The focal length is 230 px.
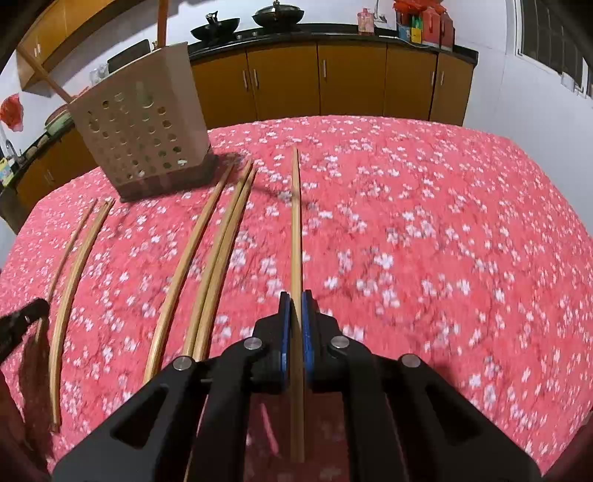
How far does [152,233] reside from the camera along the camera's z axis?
0.18 meters

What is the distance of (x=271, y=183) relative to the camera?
0.21 m

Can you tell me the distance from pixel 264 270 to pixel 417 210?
135mm

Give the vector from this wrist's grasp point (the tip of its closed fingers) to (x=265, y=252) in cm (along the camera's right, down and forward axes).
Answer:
(-2.2, -2.9, 2.8)

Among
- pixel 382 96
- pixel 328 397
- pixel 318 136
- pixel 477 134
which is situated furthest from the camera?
pixel 382 96

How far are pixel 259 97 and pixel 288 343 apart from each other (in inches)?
53.36

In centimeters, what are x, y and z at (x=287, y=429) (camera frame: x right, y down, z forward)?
(-0.5, 9.5, 8.6)

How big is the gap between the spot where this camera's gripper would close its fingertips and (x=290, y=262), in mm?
31

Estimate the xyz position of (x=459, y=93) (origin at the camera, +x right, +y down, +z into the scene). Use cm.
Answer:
(118.9, -107.2, 107.5)

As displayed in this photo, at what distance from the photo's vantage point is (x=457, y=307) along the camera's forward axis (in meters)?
0.12

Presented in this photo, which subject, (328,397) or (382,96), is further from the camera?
(382,96)

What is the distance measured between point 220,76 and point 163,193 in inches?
45.94

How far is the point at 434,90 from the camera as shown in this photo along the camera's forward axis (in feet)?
3.57

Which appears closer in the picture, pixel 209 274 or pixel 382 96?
pixel 209 274

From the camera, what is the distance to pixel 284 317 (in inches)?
3.77

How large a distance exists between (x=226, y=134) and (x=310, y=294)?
27.2 centimetres

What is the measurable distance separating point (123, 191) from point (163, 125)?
0.352ft

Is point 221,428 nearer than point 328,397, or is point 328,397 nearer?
point 221,428

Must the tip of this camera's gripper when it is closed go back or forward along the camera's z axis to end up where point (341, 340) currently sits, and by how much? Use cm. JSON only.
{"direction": "back", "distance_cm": 4.9}

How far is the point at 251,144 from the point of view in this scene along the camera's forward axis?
0.857 feet

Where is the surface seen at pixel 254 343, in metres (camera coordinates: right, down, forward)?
(-0.015, 0.038, 0.078)

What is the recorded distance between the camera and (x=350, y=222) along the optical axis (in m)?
0.17

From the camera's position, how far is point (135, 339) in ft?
0.39

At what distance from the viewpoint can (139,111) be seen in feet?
0.46

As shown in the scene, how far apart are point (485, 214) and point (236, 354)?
0.777 feet

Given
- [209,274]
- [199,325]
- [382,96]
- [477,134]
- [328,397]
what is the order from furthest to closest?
[382,96] → [477,134] → [209,274] → [199,325] → [328,397]

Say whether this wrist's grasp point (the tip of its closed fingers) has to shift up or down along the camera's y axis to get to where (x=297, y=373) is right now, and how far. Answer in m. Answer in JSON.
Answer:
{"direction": "down", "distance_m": 0.033}
